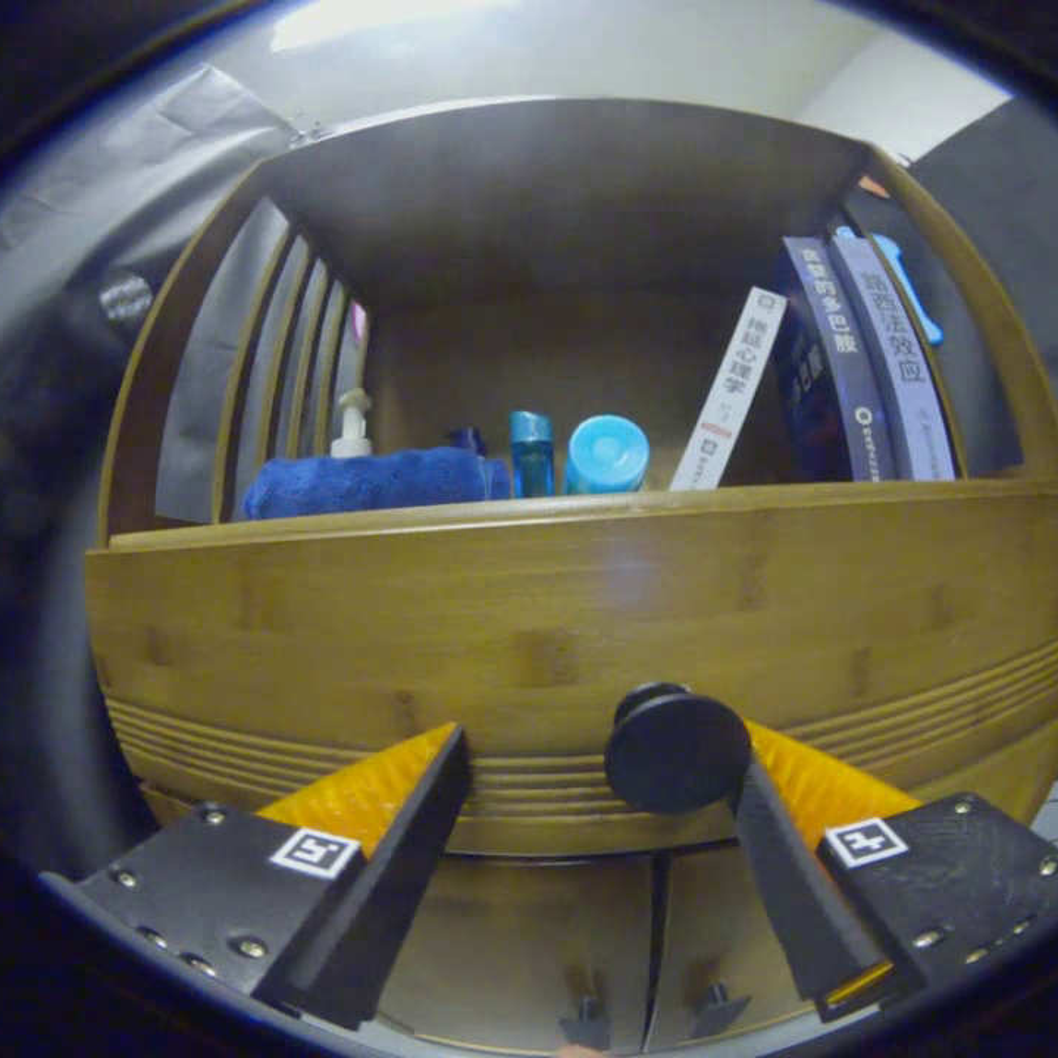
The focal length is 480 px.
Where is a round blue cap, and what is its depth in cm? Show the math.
Pixel: (609, 450)
Opposite edges: (567, 453), (648, 453)
Size in the image = 648 - 567 = 81 px
Physical size ≈ 3.1 cm
Depth = focal length × physical size / size in the image = 480 × 3.1 / 81 = 18.4 cm
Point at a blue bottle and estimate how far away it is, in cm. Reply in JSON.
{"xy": [529, 428], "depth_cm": 44.6}
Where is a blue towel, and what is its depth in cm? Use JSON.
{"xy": [438, 475], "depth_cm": 28.8}
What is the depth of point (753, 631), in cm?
15.0
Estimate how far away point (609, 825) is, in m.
0.14
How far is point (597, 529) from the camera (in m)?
0.15
